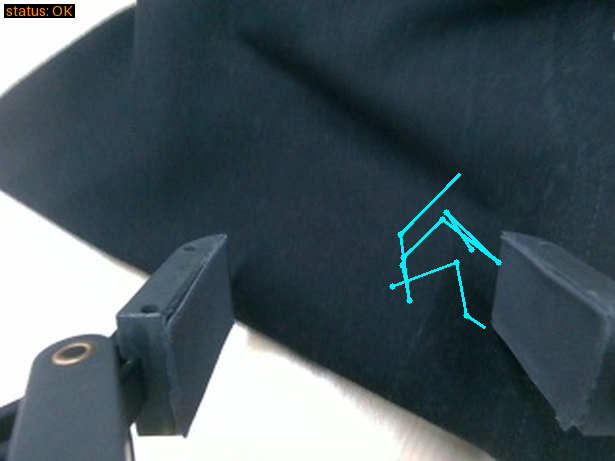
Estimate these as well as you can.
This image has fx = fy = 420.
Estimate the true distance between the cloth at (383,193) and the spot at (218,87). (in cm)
About 7.8 cm
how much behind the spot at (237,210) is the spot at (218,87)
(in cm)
About 2.4 cm
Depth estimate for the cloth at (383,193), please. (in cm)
About 13.7 cm
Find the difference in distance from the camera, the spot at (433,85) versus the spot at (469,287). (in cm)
About 3.9 cm
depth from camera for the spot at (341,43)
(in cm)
About 16.1 cm
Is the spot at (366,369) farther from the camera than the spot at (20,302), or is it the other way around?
The spot at (20,302)
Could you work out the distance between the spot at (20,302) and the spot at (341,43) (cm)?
About 14.5 cm
